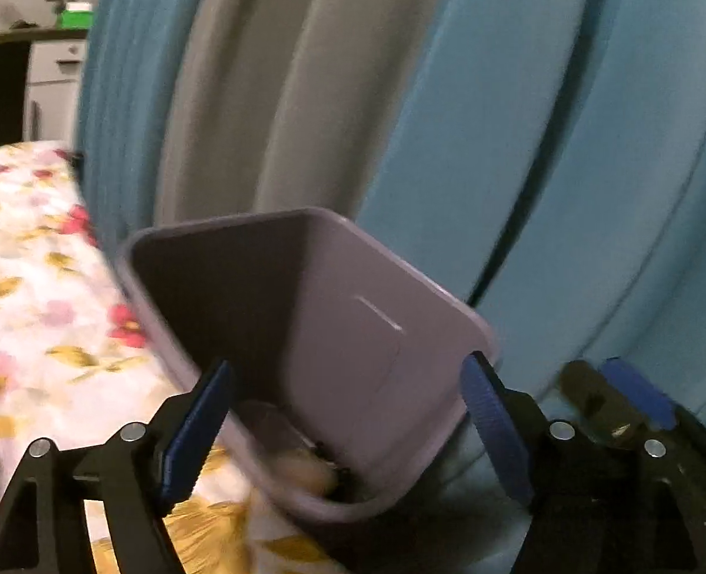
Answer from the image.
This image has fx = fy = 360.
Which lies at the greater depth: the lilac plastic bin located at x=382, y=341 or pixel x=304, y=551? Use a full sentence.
Checking the lilac plastic bin located at x=382, y=341 against pixel x=304, y=551, the farther from the camera turns out to be the lilac plastic bin located at x=382, y=341.

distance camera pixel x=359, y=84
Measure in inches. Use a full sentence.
Relative to the camera, pixel x=359, y=84 sits at a depth of 11.8 in.

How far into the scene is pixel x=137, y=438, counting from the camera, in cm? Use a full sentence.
The estimated depth of pixel x=137, y=438 from the camera is 6.9 cm.

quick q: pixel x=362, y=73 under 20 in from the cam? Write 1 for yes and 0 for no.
1

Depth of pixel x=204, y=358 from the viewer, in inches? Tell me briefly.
From the lens, pixel x=204, y=358 is about 13.4 in away.

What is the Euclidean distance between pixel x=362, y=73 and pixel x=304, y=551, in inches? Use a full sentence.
Measured point to point, pixel x=362, y=73 and pixel x=304, y=551 are 14.4 in apart.

